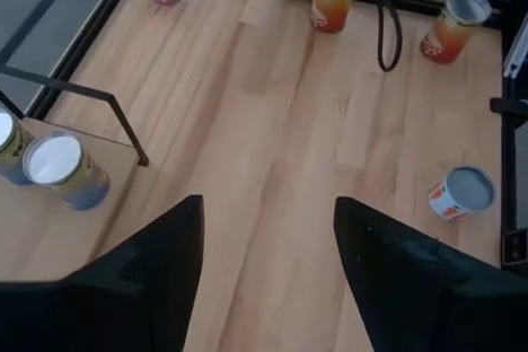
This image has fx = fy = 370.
Give an estimate of the overall length of the carried can at pixel 460,198. (in mm)
~82 millimeters
